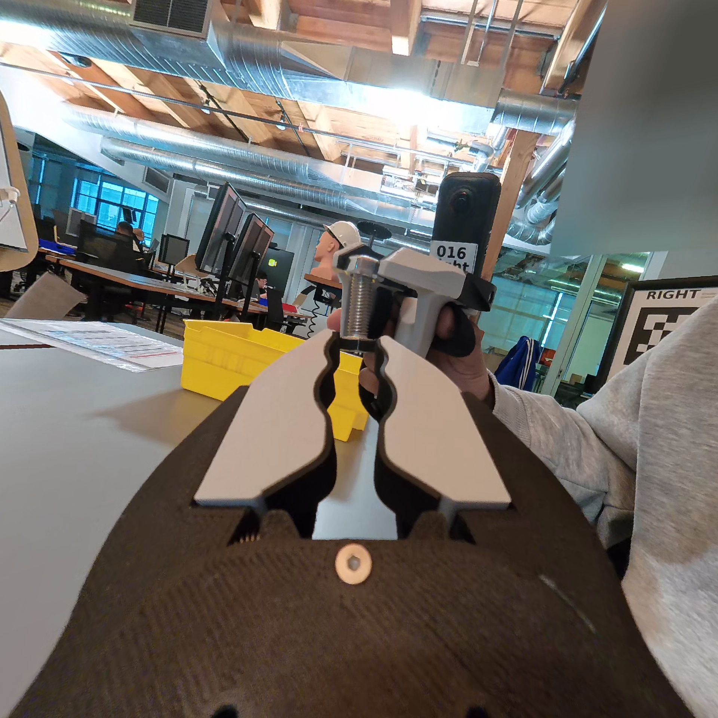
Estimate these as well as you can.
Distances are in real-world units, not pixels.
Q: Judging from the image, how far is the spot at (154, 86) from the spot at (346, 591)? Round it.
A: 640 centimeters
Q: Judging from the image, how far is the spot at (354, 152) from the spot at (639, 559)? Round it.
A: 554 centimeters
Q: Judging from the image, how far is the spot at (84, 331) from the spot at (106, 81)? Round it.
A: 631 centimeters
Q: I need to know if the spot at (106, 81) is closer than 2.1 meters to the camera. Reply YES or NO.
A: NO
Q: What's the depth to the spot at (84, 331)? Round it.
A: 60 centimeters
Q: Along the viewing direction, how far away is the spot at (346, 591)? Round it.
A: 5 centimeters
